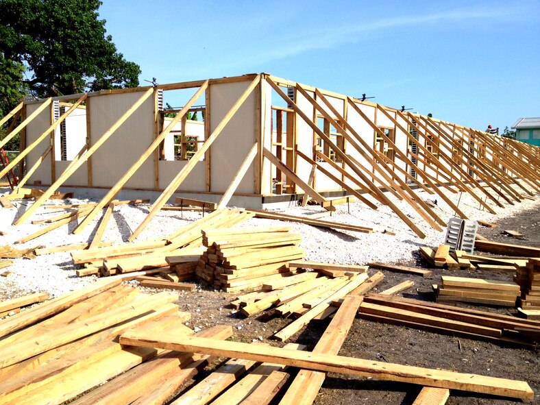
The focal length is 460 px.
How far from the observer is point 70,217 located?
11.1 m

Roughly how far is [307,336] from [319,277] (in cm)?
233

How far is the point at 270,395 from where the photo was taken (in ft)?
11.5

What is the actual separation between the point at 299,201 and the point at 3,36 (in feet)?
81.3

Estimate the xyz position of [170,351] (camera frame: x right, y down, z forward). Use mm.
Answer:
(-861, 1293, 4027)

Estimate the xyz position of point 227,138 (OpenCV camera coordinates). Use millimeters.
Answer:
(-1261, -1897, 13641)

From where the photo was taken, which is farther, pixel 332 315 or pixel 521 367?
pixel 332 315

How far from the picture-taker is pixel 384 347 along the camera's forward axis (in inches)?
193

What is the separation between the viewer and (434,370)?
3811 millimetres

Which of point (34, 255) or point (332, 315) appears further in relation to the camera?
point (34, 255)

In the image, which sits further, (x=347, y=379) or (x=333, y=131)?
(x=333, y=131)

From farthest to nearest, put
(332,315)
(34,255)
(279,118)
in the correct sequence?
(279,118)
(34,255)
(332,315)

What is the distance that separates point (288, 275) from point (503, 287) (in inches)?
124

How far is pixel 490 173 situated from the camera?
20828 mm

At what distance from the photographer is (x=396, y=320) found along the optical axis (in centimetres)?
556

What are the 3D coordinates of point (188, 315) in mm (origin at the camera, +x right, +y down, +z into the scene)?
(-913, 1272, 5211)

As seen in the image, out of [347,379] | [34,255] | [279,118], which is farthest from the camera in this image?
[279,118]

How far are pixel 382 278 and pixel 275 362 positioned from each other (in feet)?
14.3

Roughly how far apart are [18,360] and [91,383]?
23.6 inches

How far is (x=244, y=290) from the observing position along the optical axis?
22.9 ft

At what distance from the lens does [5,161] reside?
60.8ft

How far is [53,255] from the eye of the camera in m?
8.60

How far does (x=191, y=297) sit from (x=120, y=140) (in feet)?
35.3
